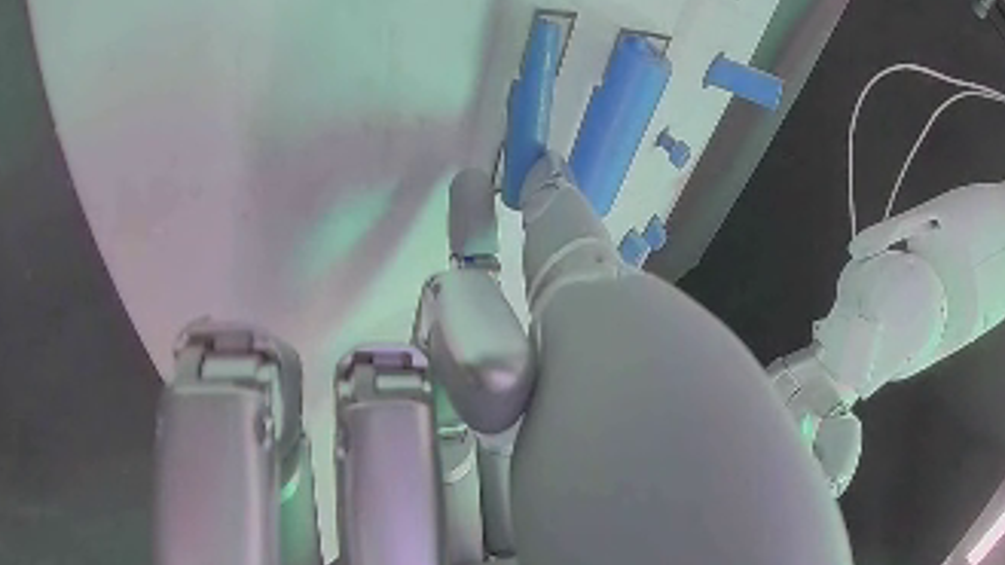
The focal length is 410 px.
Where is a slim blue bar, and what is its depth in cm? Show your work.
Pixel: (621, 111)
Endpoints: (587, 112), (644, 136)
Apparent size = √((644 − 587)² + (136 − 112)²) = 62 px
True size ≈ 2.2 cm
Depth = focal length × true size ÷ apparent size = 410 × 2.2 ÷ 62 = 14.5 cm
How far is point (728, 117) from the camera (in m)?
0.332
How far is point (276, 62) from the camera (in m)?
0.072
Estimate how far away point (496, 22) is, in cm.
11.0
